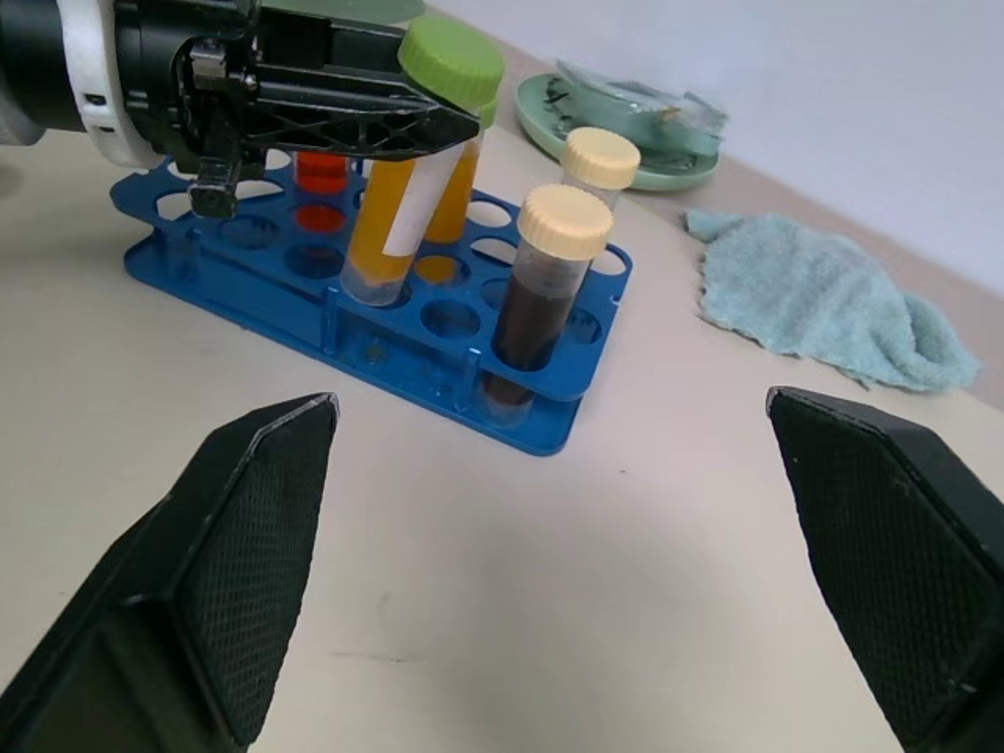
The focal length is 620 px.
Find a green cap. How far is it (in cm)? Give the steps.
Location: (447, 55)
Edges: (404, 36), (500, 84)
Span in the image = √((500 - 404)² + (84 - 36)²) = 107 px
Real span ≈ 3.3 cm
Depth = focal length · real span / span in the image = 620 · 3.3 / 107 = 19.1 cm
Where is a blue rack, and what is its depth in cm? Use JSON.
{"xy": [259, 270], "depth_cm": 27.6}
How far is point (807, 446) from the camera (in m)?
0.090
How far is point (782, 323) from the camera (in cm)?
41.4
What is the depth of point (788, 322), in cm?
41.2
